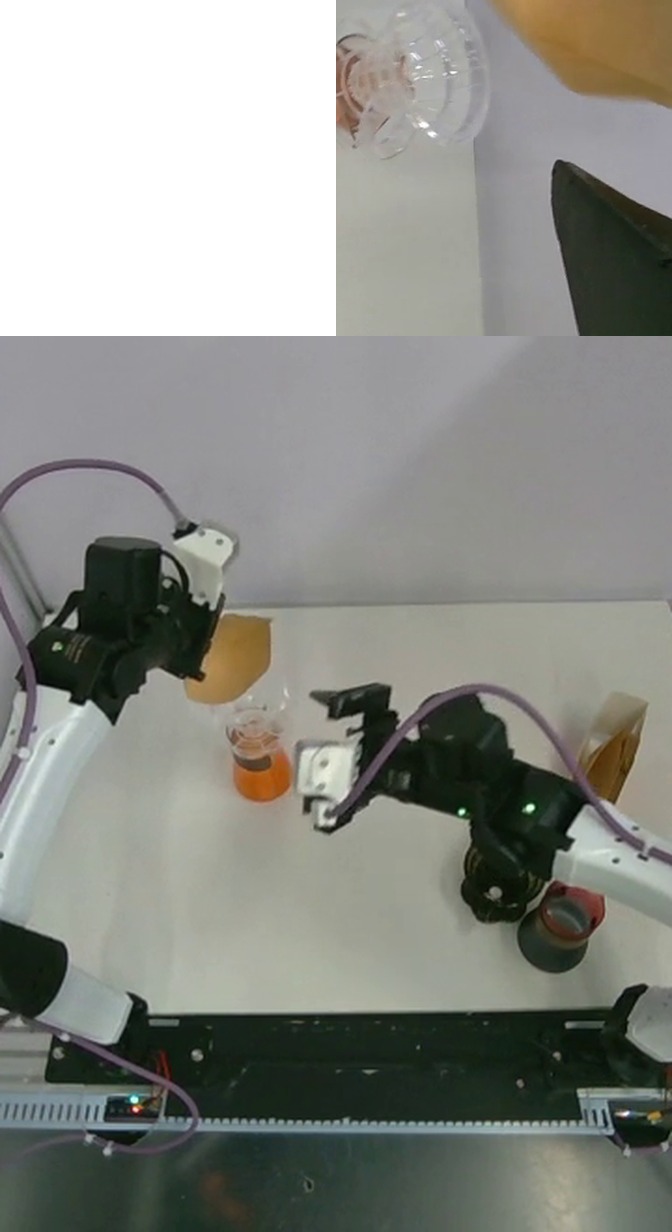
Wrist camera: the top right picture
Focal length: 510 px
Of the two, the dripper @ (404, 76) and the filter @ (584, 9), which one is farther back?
the dripper

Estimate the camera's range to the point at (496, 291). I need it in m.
0.718 metres

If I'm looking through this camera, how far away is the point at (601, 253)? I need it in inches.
4.4 inches

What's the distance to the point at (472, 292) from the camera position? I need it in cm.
68.2 centimetres

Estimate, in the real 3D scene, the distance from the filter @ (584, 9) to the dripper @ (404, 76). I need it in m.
0.122 metres

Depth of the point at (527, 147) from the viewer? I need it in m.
0.710 metres

